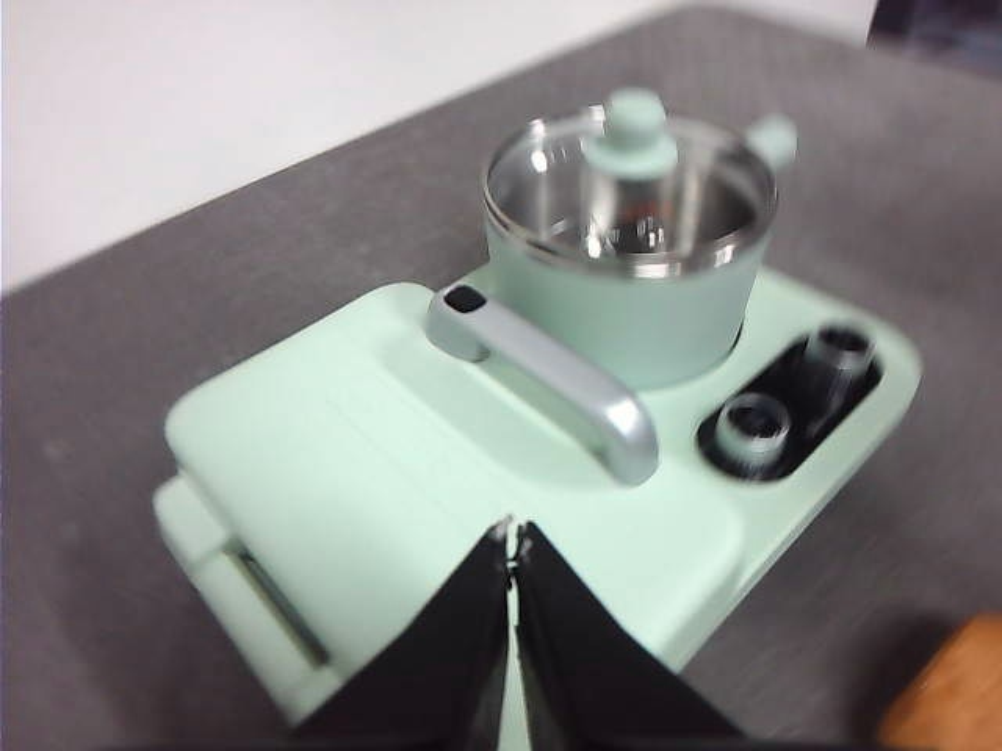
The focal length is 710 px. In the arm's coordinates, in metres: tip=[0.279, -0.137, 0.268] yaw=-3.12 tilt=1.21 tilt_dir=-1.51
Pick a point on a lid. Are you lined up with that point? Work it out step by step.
Lid: at (623, 188)
Spot straight below the gripper: below the picture
Gap right in the picture ≈ 0.050 m
Gap up in the picture ≈ 0.272 m
Picture right, in the arm's axes = (cos(yaw), sin(yaw)) = (cos(-3.12), sin(-3.12)) = (-1.000, -0.022)
Picture up, in the arm's axes = (-sin(yaw), cos(yaw)) = (0.022, -1.000)
Move = gap right × picture right + gap up × picture up = 0.050 × (-1.000, -0.022) + 0.272 × (0.022, -1.000) = (-0.044, -0.273) m
New position = tip + move = (0.279, -0.137) + (-0.044, -0.273) = (0.235, -0.410) m
Distance to move = √((-0.044)² + (-0.273)²) = 0.277 m
Lined up (within 0.02 m)? 0.277 ≥ 0.02, so no
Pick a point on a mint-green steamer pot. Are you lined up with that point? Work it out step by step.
Mint-green steamer pot: at (655, 313)
Spot straight below the gripper: below the picture
Gap right in the picture ≈ 0.059 m
Gap up in the picture ≈ 0.211 m
Picture right, in the arm's axes = (cos(yaw), sin(yaw)) = (cos(-3.12), sin(-3.12)) = (-1.000, -0.022)
Picture up, in the arm's axes = (-sin(yaw), cos(yaw)) = (0.022, -1.000)
Move = gap right × picture right + gap up × picture up = 0.059 × (-1.000, -0.022) + 0.211 × (0.022, -1.000) = (-0.054, -0.212) m
New position = tip + move = (0.279, -0.137) + (-0.054, -0.212) = (0.225, -0.349) m
Distance to move = √((-0.054)² + (-0.212)²) = 0.219 m
Lined up (within 0.02 m)? 0.219 ≥ 0.02, so no
